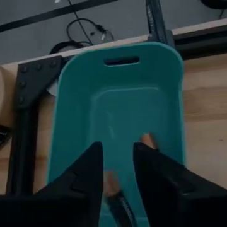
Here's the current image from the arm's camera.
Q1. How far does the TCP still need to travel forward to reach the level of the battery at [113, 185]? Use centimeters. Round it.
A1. 6

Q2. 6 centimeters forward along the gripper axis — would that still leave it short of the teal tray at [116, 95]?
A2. Yes.

